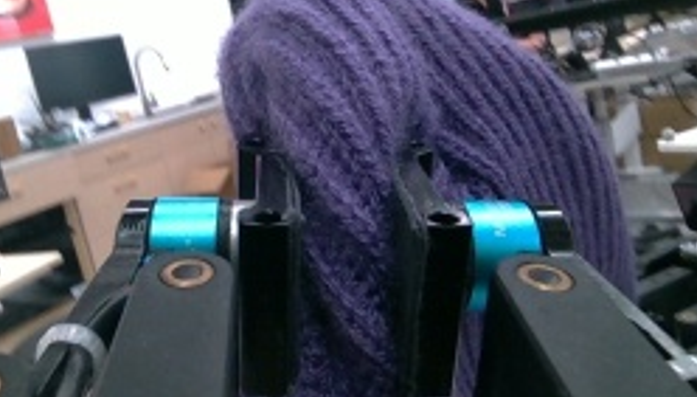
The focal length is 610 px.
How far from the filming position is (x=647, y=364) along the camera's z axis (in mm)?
63

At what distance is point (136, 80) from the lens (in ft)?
11.282

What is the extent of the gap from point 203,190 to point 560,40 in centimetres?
181.3

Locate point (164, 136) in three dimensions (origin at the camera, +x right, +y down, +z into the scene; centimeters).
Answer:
(-99.2, -33.1, 316.6)

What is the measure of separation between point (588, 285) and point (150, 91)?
3785 mm

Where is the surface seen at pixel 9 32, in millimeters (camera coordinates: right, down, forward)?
(-1766, -862, 2915)

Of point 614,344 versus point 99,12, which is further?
point 99,12

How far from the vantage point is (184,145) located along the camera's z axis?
129.38 inches

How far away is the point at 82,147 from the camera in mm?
2717

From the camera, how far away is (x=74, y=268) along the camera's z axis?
9.220ft

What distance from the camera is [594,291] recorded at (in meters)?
0.074

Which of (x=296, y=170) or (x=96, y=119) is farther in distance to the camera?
(x=96, y=119)

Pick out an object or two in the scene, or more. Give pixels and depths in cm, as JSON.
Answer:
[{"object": "knit", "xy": [349, 280], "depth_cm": 9.2}]

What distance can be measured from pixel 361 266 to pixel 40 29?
3529mm

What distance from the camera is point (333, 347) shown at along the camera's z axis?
95mm

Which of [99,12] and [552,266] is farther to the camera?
[99,12]

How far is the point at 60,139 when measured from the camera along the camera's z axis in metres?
2.717
